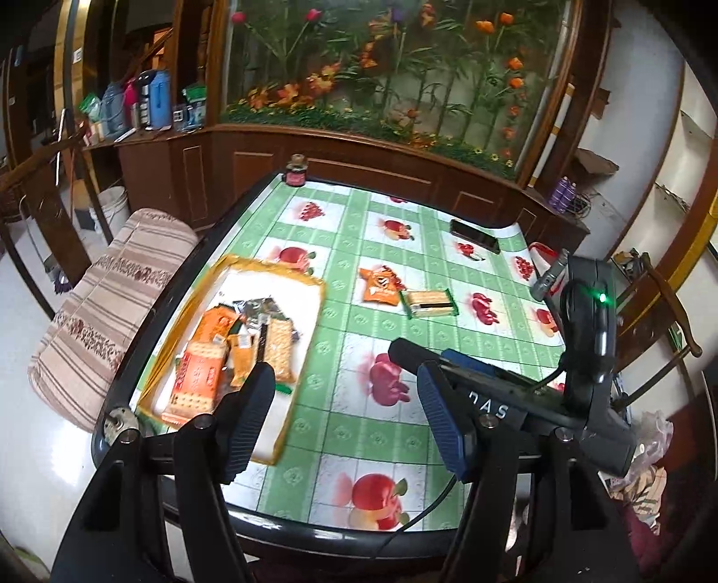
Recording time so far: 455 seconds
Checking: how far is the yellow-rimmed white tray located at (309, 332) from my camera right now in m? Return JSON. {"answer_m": 0.411}
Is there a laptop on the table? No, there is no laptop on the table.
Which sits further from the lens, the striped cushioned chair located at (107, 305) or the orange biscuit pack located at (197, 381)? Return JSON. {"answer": "striped cushioned chair"}
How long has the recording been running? 455 seconds
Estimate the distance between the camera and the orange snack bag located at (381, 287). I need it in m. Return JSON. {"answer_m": 0.472}
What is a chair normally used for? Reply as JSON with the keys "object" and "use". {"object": "chair", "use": "sitting on"}
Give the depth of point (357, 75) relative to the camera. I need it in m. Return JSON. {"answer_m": 1.018}
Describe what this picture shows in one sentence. Black gripper jaws are held over a table with a green and white fruit-patterned cover, where packaged snacks lie in and beside a white tray with a yellow rim.
